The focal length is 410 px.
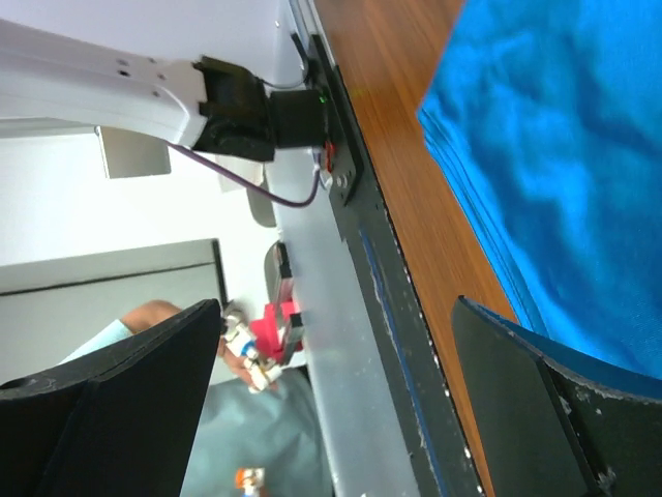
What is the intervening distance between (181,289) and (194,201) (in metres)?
0.554

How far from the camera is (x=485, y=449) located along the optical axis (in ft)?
0.383

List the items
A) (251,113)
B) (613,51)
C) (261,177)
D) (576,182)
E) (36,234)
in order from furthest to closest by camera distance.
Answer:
(36,234)
(261,177)
(251,113)
(576,182)
(613,51)

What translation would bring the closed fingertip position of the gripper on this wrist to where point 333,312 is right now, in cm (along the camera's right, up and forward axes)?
(-0.7, -6.3, 42.8)

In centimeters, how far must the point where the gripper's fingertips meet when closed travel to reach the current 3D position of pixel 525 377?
7.3

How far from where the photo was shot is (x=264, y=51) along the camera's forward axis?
696 millimetres

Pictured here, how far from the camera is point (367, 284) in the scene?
0.420m

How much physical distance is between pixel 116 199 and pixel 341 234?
241.0 cm

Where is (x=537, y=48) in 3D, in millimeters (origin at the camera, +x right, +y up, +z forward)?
(85, 89, 173)

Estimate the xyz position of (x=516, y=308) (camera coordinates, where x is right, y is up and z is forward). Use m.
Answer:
(0.092, -0.028, 0.211)

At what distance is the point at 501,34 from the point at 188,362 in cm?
19.5

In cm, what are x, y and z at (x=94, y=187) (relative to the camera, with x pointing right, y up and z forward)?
(-147.9, 40.5, 243.7)

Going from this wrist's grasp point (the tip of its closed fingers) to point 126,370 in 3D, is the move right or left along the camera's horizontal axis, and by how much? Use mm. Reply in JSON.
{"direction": "left", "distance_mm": 43}

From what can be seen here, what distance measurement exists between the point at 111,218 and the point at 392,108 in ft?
8.347

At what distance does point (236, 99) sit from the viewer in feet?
1.249

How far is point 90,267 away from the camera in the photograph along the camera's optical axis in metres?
2.448

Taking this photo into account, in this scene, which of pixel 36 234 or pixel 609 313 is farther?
pixel 36 234

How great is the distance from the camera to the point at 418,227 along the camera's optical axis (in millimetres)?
311

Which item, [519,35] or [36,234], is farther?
[36,234]

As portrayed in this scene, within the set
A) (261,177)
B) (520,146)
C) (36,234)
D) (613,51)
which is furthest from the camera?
(36,234)

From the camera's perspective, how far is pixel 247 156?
0.419 metres

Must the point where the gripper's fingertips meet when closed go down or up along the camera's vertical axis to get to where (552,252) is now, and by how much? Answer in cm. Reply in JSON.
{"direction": "up", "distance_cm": 1.9}

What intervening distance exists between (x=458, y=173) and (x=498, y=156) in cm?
3.6

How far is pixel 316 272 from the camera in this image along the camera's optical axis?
64.8cm

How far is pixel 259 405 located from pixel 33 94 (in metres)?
0.879

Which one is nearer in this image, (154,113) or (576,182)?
(576,182)

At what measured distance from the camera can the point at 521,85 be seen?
18.5cm
